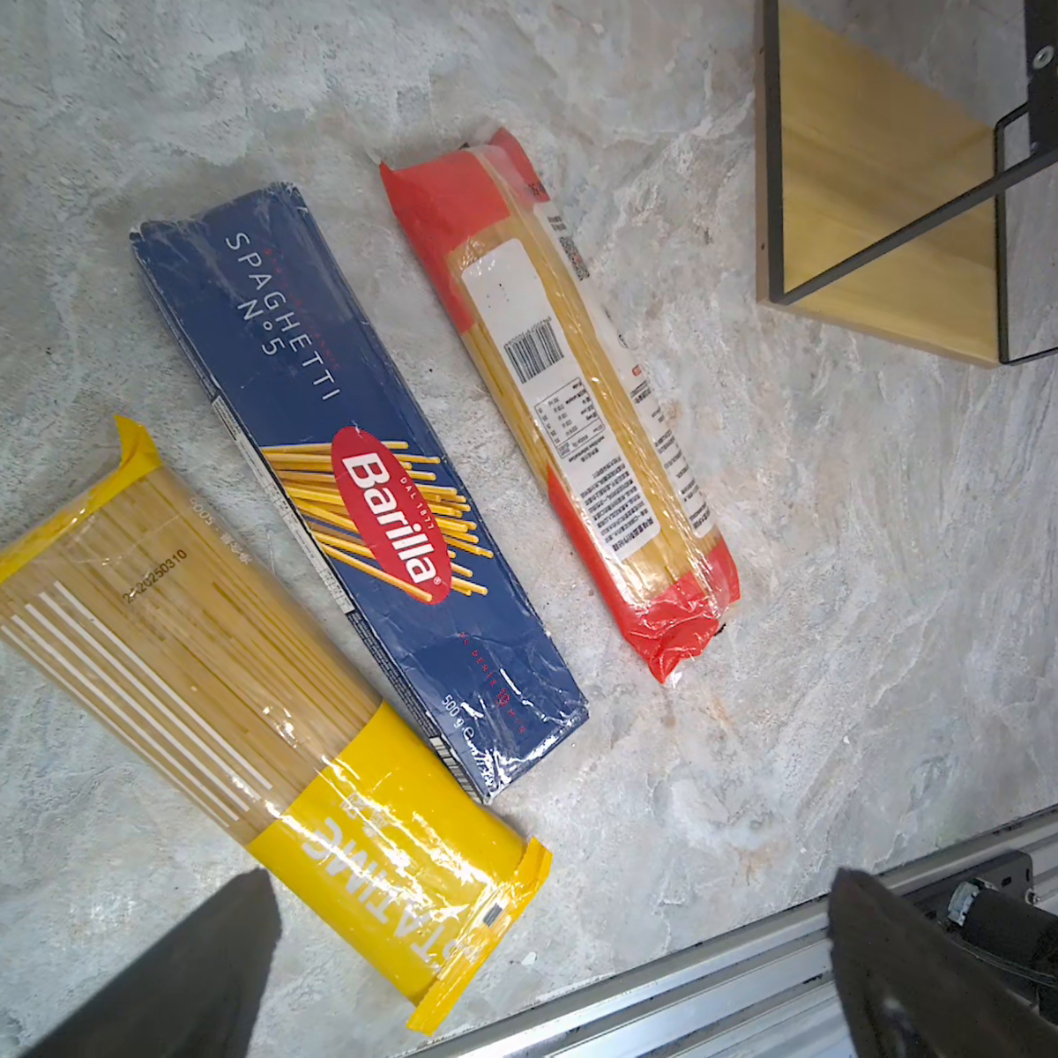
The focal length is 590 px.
What's the as-the-crow-flies distance from the Barilla box at column 249, row 288 to the red-ended pack at column 472, row 204? Measure in cm.

roughly 11.8cm

Along the viewing direction, how far away is the red-ended pack at column 472, row 204? Measure in cm.

29.8cm or so.

What does the Barilla box measure across? Measure in cm.

About 7.5cm, judging by the image.

